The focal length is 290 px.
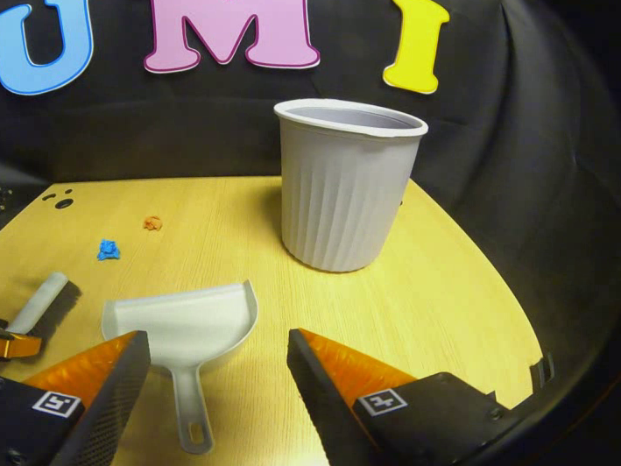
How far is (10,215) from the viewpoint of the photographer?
1.463 feet

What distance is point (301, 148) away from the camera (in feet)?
1.028

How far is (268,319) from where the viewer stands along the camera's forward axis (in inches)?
13.33

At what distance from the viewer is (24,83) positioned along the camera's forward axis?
0.283 metres

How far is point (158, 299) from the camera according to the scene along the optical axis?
1.064 feet

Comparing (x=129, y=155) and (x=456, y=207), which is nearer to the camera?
(x=129, y=155)

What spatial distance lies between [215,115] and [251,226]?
0.274 metres

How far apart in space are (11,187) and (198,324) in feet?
2.561

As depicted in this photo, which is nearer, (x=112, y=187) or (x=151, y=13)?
(x=151, y=13)

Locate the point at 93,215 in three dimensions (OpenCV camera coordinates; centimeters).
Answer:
(-46.0, -3.6, 46.7)

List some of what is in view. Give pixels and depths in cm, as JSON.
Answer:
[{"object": "ribbed white bin", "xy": [343, 186], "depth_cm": 31.7}, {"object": "white plastic dustpan", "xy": [186, 326], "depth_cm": 30.7}, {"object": "yellow wooden counter", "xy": [444, 313], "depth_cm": 36.2}]

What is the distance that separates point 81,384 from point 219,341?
24.5cm

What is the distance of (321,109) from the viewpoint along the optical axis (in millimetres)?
401

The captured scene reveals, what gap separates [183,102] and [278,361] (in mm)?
544

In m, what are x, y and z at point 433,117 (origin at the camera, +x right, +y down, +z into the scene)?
(0.313, -0.283, 0.563)

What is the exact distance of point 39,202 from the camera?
1.579ft

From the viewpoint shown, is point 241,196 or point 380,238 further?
point 241,196

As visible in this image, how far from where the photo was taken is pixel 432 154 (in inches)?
24.67
